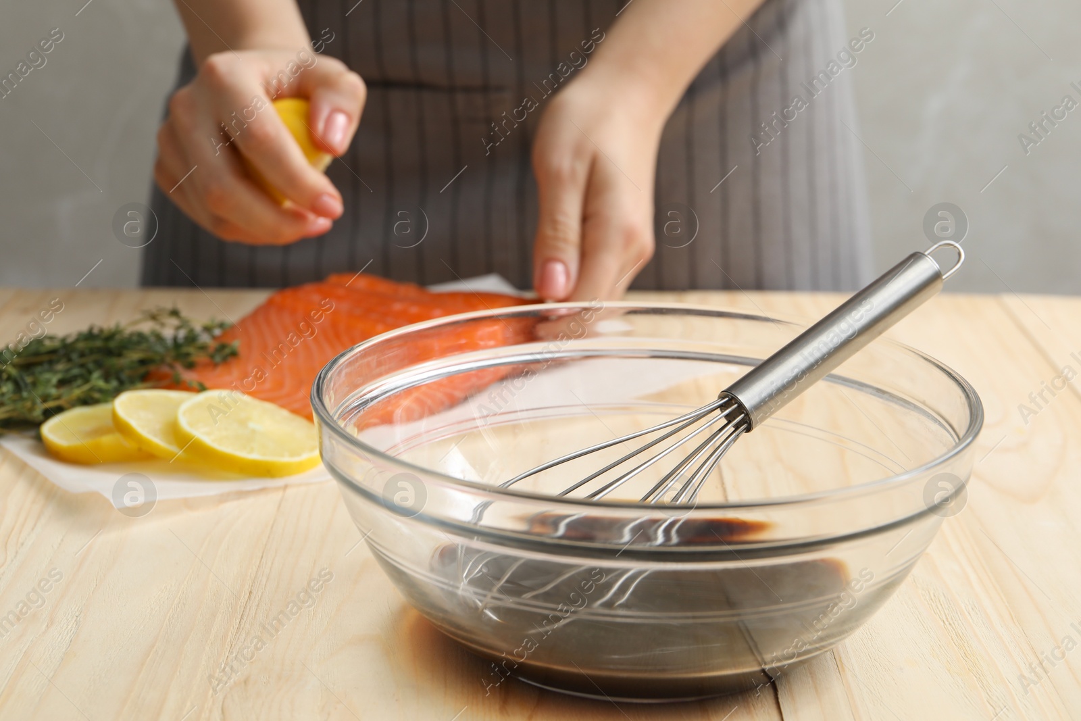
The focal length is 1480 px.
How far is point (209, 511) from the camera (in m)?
0.617
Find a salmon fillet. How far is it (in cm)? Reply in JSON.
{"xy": [349, 322], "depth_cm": 82.8}
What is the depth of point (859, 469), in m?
0.554
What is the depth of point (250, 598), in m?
0.540
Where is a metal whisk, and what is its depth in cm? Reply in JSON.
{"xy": [760, 389], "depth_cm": 48.2}
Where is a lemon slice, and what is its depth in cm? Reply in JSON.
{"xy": [246, 434], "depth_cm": 66.3}
